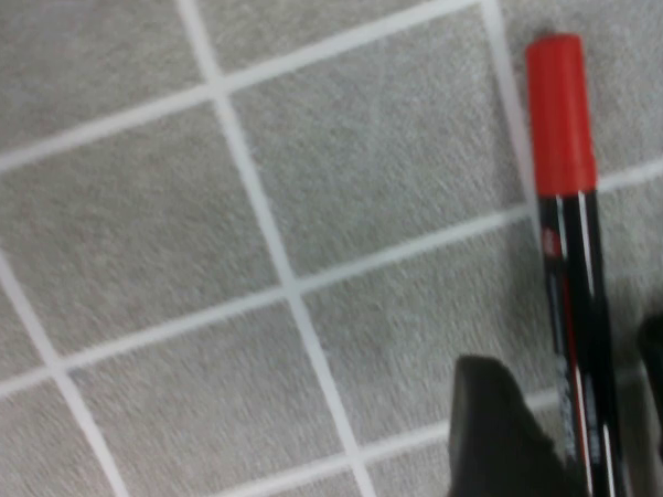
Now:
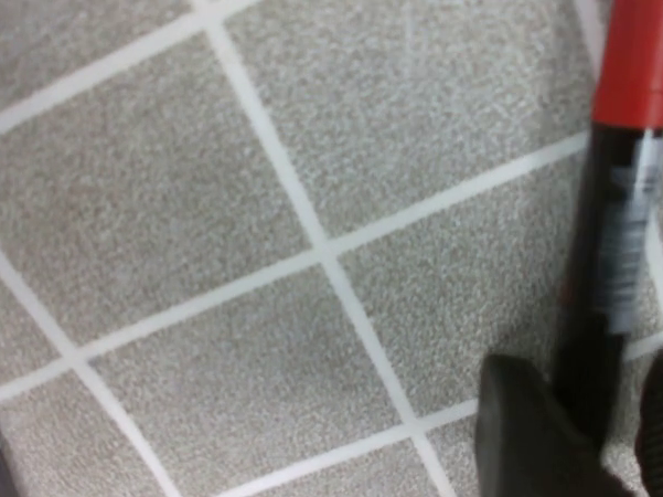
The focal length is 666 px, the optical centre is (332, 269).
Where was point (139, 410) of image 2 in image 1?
[107, 422]
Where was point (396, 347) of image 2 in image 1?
[344, 379]
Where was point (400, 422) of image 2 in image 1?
[343, 450]
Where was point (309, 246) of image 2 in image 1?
[278, 284]
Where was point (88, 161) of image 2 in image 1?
[98, 194]
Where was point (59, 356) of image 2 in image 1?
[42, 364]
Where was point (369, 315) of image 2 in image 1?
[323, 348]
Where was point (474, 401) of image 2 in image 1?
[409, 433]
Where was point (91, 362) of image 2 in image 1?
[70, 373]
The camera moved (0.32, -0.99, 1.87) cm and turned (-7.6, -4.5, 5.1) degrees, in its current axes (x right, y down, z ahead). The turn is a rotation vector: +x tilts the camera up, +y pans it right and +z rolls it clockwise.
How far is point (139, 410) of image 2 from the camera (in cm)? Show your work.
Match in image 1: (107, 422)
Lens distortion: small
With the camera's turn undone = (107, 422) rotated by (7.6, 4.5, -5.1) degrees = (178, 345)
Parallax in y = 345 - 410 = -65 px
Pixels from centre = 345 - 269 = 76 px
Depth = (focal length × move down - pixels from centre × move ahead) / parallax = (666 × (-0.99) - 76 × 1.87) / (-65) = (-659.34 - 142.12) / (-65) = -801.46 / (-65) = 12.3 cm
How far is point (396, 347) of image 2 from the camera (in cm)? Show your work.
Match in image 1: (344, 379)
Lens distortion: small
With the camera's turn undone = (344, 379) rotated by (7.6, 4.5, -5.1) degrees = (402, 286)
Parallax in y = 286 - 347 = -61 px
Pixels from centre = 286 - 269 = 17 px
Depth = (focal length × move down - pixels from centre × move ahead) / parallax = (666 × (-0.99) - 17 × 1.87) / (-61) = (-659.34 - 31.79) / (-61) = -691.13 / (-61) = 11.3 cm
